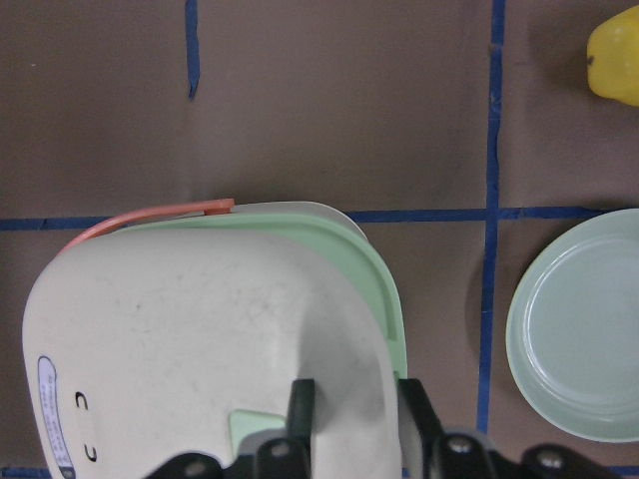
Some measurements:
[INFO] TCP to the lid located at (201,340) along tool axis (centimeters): 3.3
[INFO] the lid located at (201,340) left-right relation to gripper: left
